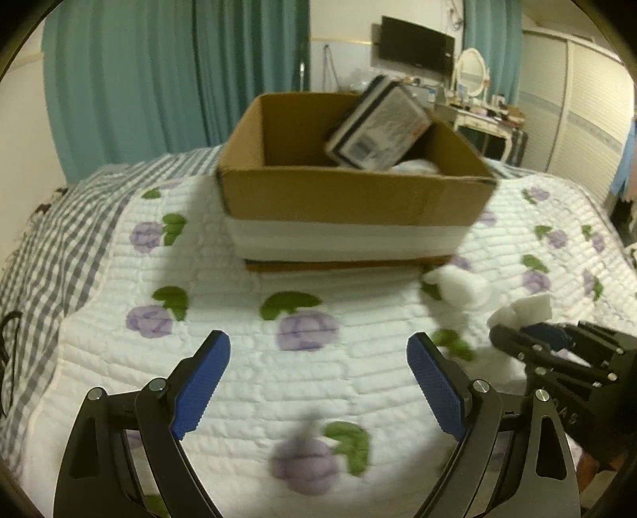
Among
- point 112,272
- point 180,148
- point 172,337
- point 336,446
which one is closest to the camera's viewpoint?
point 336,446

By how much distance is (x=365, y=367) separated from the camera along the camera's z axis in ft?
0.557

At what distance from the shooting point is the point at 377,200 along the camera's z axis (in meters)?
0.155

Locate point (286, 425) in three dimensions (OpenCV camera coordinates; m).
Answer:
(-0.020, 0.105, 0.139)

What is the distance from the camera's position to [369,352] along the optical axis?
17.9 centimetres

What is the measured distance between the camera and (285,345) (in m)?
0.181

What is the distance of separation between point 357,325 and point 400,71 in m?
2.245

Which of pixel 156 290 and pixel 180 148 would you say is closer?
pixel 156 290

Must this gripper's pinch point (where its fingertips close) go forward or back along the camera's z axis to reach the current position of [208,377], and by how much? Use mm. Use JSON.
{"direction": "back", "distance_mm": 45}

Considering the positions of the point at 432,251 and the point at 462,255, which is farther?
the point at 462,255

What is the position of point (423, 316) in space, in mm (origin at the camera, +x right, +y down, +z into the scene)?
(95, 43, 200)

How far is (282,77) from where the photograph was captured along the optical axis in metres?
1.550

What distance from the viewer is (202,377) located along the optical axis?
80mm

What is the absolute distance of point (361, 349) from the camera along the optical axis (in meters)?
0.180

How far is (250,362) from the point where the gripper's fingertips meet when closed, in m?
0.071

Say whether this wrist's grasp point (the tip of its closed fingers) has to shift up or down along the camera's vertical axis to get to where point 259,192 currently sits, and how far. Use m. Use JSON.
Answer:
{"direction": "up", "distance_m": 0.083}

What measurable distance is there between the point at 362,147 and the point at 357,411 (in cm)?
24.9

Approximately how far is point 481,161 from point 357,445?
0.248 m

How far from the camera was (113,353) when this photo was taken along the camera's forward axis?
138mm

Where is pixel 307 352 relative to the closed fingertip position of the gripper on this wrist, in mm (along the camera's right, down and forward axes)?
(-6, 28, 48)

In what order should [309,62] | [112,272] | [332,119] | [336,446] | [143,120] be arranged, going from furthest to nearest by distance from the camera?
[309,62] → [143,120] → [332,119] → [112,272] → [336,446]

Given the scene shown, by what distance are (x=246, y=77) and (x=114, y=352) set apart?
212.7 cm

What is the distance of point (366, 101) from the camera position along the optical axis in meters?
0.213

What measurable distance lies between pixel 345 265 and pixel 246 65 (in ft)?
6.827

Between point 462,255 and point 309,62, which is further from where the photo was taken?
point 309,62

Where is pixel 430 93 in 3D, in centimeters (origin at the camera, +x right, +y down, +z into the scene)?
(87.1, -132.8, 137.2)

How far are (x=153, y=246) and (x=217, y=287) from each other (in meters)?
0.096
